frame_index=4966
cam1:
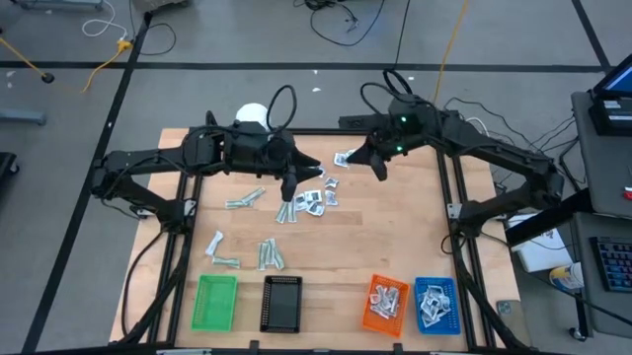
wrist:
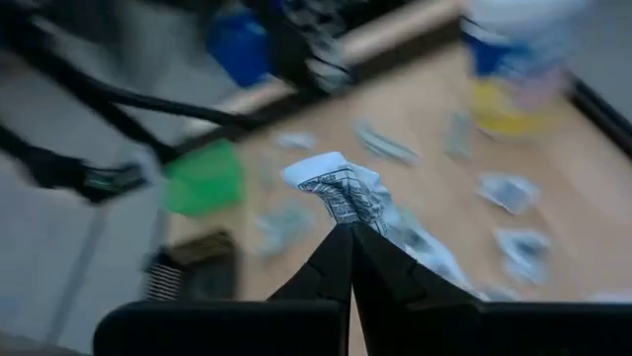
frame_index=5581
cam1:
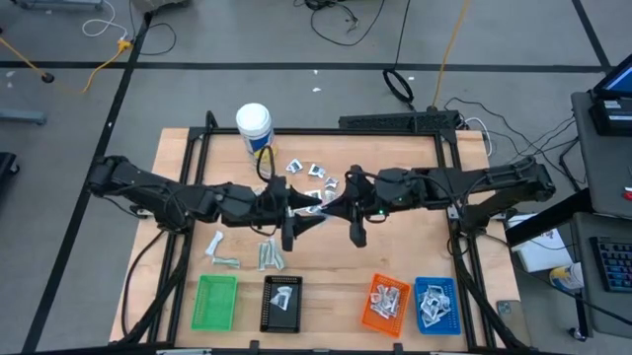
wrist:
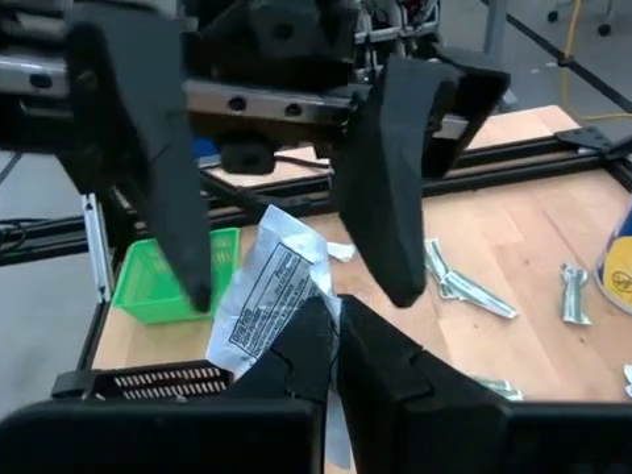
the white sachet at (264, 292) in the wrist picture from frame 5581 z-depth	11.6cm
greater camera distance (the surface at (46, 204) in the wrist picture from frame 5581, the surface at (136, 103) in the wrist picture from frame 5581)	the surface at (46, 204) in the wrist picture from frame 5581
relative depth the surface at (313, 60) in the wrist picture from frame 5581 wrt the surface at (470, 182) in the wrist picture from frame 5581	-48.3cm
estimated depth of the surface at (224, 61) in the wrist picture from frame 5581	14.5cm
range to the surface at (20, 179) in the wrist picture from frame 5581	231.5cm
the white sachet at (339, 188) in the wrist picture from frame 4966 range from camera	11.8cm
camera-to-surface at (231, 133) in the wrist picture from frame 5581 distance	17.0cm
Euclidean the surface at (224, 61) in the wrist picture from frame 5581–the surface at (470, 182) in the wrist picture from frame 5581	55.3cm
